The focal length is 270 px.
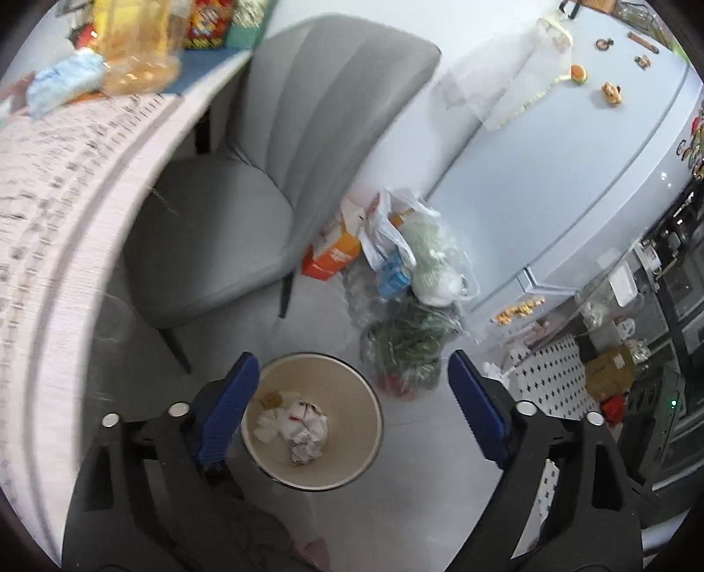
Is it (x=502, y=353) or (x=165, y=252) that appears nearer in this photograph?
(x=165, y=252)

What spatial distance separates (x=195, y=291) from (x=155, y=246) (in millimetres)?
135

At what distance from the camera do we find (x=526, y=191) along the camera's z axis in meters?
0.605

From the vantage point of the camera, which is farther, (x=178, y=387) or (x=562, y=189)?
(x=178, y=387)

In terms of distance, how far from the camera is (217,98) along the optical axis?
1.771 feet

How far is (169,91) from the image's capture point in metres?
0.218

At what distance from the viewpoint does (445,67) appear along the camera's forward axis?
58.6 centimetres

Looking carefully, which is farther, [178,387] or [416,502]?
[416,502]

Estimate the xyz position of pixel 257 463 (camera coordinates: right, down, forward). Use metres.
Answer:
(-0.141, 0.272, 0.322)

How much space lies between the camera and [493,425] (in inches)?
2.82

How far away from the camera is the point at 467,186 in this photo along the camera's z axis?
81.5cm

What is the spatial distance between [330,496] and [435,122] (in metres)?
1.258

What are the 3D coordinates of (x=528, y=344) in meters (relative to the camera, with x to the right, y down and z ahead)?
(1.001, 0.356, 1.269)

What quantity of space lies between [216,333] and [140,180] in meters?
0.759

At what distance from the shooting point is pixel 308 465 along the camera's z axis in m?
0.494

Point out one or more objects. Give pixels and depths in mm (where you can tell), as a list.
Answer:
- round beige trash bin (361, 396): 477 mm
- white fridge (572, 154)
- table (57, 185)
- grey chair (273, 176): 636 mm
- orange carton (335, 260): 974 mm

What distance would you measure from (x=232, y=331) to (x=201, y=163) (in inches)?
20.90

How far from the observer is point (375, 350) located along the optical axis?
34.67 inches
